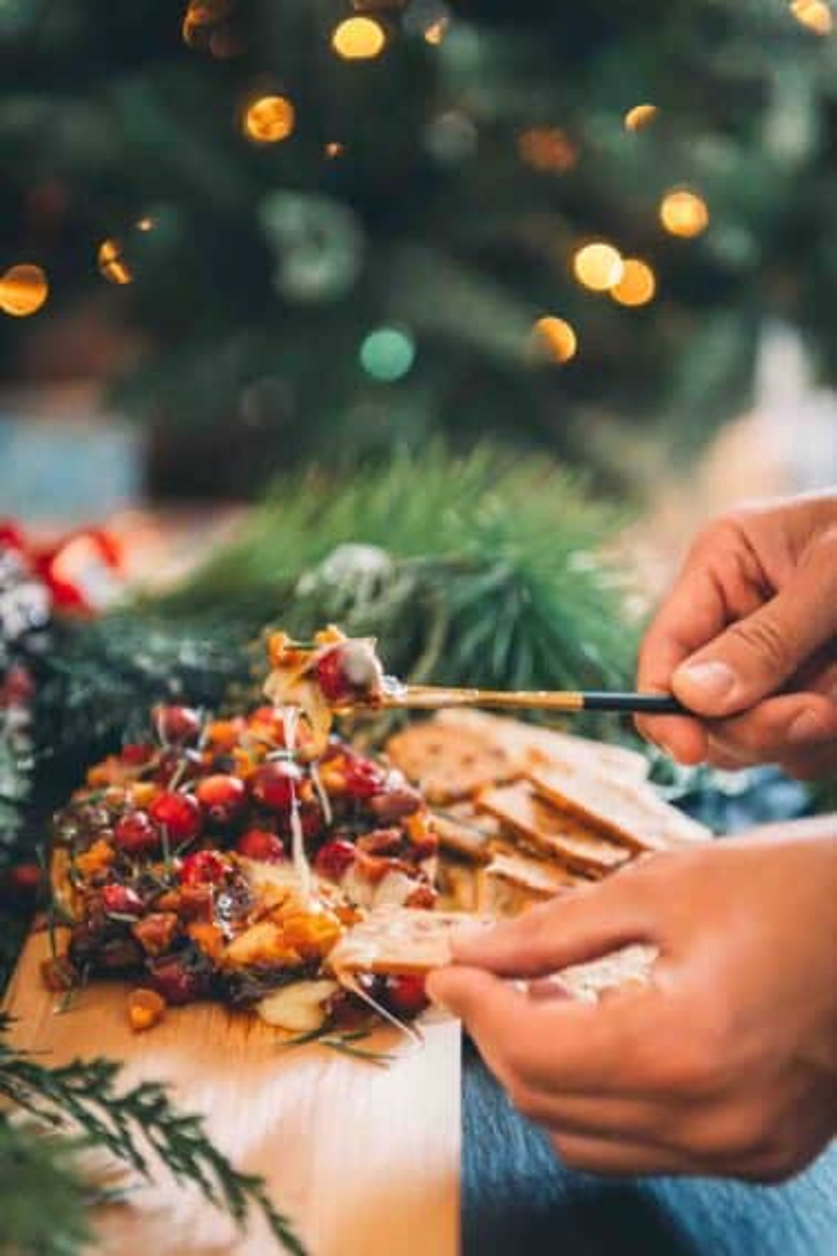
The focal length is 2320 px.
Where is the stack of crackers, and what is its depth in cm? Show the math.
Location: (530, 809)
Opposite edges: (393, 763), (709, 836)
Apparent size = √((709 - 393)² + (836 - 763)²) = 324 px
Real size ≈ 10.5 cm
Depth = focal length · real size / apparent size = 2320 · 10.5 / 324 = 75.2 cm
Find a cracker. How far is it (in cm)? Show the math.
Location: (548, 745)
Opposite edges: (437, 716), (647, 771)
Apparent size = √((647 - 437)² + (771 - 716)²) = 217 px
Real size ≈ 7.5 cm
Depth = focal length · real size / apparent size = 2320 · 7.5 / 217 = 80.2 cm
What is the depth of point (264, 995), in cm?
66.6
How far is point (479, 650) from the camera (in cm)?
85.7
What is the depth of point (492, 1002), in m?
0.585
